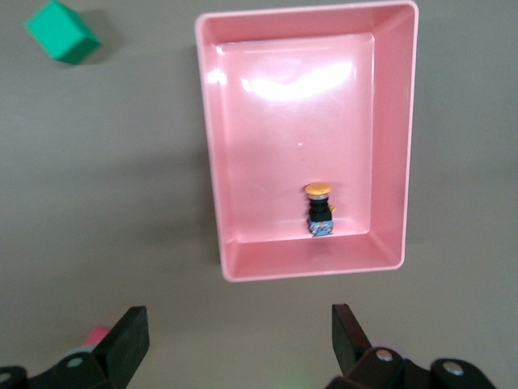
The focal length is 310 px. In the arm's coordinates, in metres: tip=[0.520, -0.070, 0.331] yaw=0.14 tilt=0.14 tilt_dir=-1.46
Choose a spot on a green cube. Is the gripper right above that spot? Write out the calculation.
Green cube: pixel (57, 26)
Spot straight below the gripper: (252, 180)
Gap right in the image ~ -0.233 m
Gap up in the image ~ 0.204 m
Image right, in the arm's axes = (cos(yaw), sin(yaw)) = (cos(0.14), sin(0.14)) = (0.990, 0.140)
Image up, in the arm's axes = (-sin(yaw), cos(yaw)) = (-0.140, 0.990)
Move = gap right * image right + gap up * image up = -0.233 * (0.990, 0.140) + 0.204 * (-0.140, 0.990) = (-0.259, 0.169) m
Target = tip + move = (0.520, -0.070) + (-0.259, 0.169) = (0.261, 0.099) m
Distance to move = sqrt((-0.259)**2 + 0.169**2) = 0.309 m
Lined up (within 0.02 m)? 0.309 >= 0.02, so no
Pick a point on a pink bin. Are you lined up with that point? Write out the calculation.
Pink bin: pixel (308, 85)
Spot straight below the gripper: (252, 180)
Gap right in the image ~ 0.082 m
Gap up in the image ~ 0.138 m
Image right, in the arm's axes = (cos(yaw), sin(yaw)) = (cos(0.14), sin(0.14)) = (0.990, 0.140)
Image up, in the arm's axes = (-sin(yaw), cos(yaw)) = (-0.140, 0.990)
Move = gap right * image right + gap up * image up = 0.082 * (0.990, 0.140) + 0.138 * (-0.140, 0.990) = (0.062, 0.148) m
Target = tip + move = (0.520, -0.070) + (0.062, 0.148) = (0.582, 0.078) m
Distance to move = sqrt(0.062**2 + 0.148**2) = 0.160 m
Lined up (within 0.02 m)? 0.160 >= 0.02, so no
